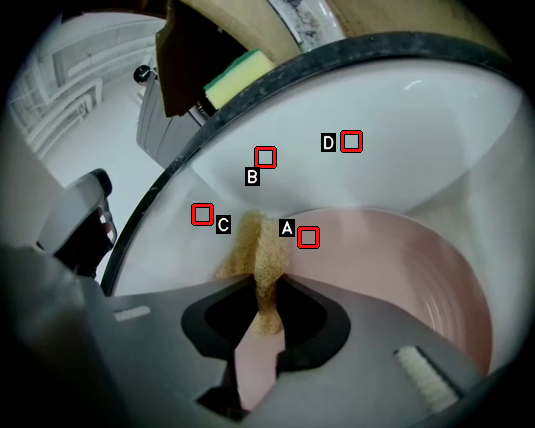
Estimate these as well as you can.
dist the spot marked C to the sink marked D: 193mm.
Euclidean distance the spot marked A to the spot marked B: 93mm.
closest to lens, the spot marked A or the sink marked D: The sink marked D.
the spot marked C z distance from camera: 172mm.
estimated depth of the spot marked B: 117mm.
